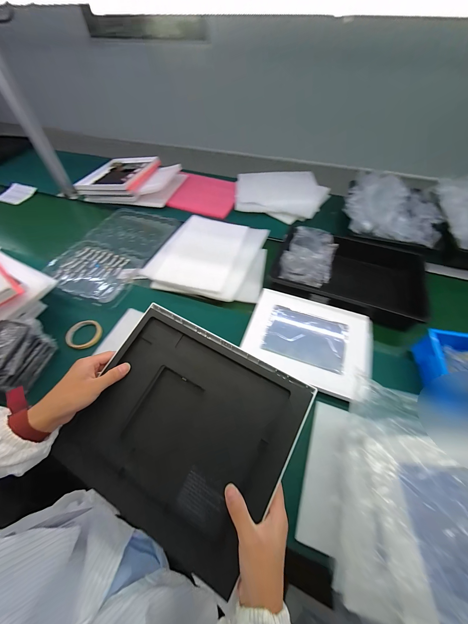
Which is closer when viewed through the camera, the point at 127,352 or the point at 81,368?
the point at 81,368

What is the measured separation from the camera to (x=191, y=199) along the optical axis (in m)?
1.04

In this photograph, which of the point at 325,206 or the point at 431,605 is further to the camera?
the point at 325,206

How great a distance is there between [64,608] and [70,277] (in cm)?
80.8

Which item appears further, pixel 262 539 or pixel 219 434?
pixel 219 434

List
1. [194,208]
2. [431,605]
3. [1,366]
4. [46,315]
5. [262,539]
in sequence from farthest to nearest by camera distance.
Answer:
[194,208], [46,315], [1,366], [431,605], [262,539]

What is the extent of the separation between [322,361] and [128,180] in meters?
1.02

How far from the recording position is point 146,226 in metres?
0.98

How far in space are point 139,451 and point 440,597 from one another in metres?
0.45

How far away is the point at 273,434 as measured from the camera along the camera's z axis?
0.32 meters

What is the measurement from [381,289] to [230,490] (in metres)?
0.72

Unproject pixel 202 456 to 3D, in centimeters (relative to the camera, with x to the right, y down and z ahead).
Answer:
(-4.3, 19.3, 31.7)

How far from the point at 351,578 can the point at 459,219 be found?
1.02 metres

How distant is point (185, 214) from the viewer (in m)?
0.99

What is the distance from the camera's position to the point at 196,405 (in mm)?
346

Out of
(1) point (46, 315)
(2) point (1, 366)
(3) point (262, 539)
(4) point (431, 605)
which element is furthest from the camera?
(1) point (46, 315)

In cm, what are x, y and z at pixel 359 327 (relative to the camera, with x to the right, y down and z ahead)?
(34.5, 4.2, 64.8)

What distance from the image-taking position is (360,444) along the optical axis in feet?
1.40

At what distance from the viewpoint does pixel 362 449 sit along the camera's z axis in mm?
422

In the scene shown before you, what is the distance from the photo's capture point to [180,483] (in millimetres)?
303

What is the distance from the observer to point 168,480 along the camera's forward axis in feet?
1.00

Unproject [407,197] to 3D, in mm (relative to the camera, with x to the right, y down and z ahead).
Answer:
(628, -414, 853)

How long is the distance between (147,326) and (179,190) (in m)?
0.89
